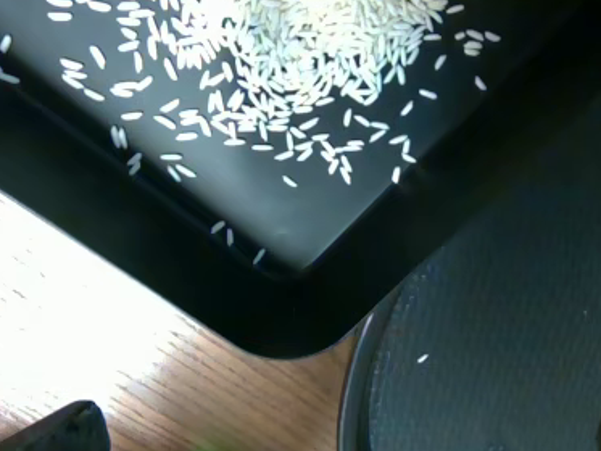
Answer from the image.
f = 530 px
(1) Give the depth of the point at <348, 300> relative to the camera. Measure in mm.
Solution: Approximately 187 mm.
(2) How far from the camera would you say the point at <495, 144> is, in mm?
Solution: Approximately 176 mm.
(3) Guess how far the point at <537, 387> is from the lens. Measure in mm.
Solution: Approximately 233 mm.
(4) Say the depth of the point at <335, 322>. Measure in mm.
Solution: Approximately 187 mm.
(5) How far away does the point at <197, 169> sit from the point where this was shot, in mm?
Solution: Approximately 185 mm.
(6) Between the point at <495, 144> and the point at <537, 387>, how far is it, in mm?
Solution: Approximately 127 mm.
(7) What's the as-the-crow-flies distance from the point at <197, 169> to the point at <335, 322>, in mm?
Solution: Approximately 72 mm.
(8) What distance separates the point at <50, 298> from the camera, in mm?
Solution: Approximately 205 mm.
